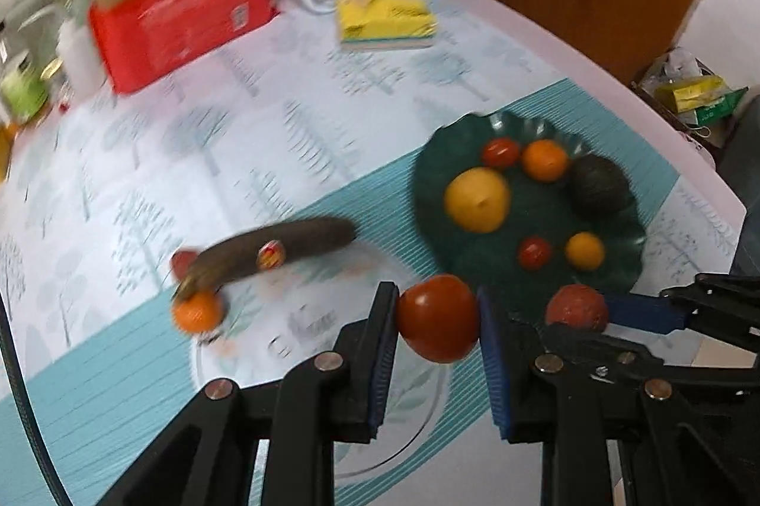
Does dragging the orange seen at 544,160 rightward take it away from the middle of the image?
a. yes b. no
Answer: a
When adding a border on one side to centre the small red fruit seen at 534,251, which side gets the border, right or left?
a. right b. left
Answer: a
In a 1x2 grid whose cells are indexed by increasing x, which cell contains the small red fruit seen at 534,251, column 0 or column 1?
a. column 0 b. column 1
Answer: b
